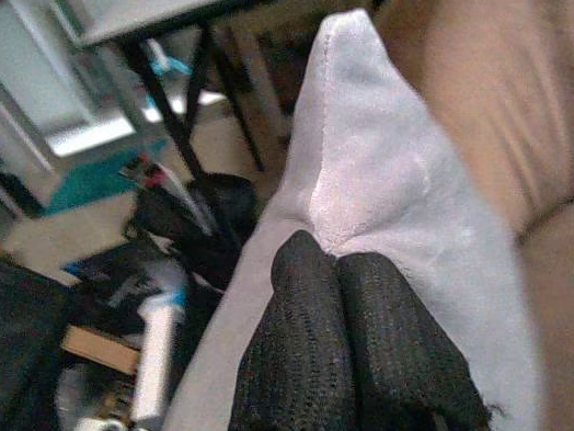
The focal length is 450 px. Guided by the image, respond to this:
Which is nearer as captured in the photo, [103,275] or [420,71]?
[420,71]

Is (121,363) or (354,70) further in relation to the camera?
(121,363)

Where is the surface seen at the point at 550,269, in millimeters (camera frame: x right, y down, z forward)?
(327, 67, 544)

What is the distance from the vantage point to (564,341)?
0.46 metres

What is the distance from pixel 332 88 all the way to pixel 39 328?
1.04 meters

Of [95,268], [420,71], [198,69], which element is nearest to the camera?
[420,71]

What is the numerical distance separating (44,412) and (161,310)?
0.29 metres

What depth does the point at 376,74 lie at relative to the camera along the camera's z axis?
0.12m

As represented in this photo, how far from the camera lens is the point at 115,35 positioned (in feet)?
2.29

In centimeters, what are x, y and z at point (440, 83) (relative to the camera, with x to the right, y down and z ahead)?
(15.9, -13.5, 45.9)

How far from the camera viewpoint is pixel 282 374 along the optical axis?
0.06 metres

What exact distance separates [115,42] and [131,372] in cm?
66.0

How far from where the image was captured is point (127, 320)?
1.09m

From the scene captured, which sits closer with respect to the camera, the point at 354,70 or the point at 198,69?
the point at 354,70

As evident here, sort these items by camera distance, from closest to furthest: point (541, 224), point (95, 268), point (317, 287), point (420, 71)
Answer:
1. point (317, 287)
2. point (420, 71)
3. point (541, 224)
4. point (95, 268)

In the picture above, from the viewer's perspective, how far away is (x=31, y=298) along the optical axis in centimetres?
100.6

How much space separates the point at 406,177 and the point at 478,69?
43.3cm

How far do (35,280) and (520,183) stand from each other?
100.8 centimetres

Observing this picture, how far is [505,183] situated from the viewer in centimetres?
51.1

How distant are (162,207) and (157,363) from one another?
0.35 metres

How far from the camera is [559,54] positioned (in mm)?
536

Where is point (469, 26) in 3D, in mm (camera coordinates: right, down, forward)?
(202, -209, 492)

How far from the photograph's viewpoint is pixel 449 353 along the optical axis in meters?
0.07
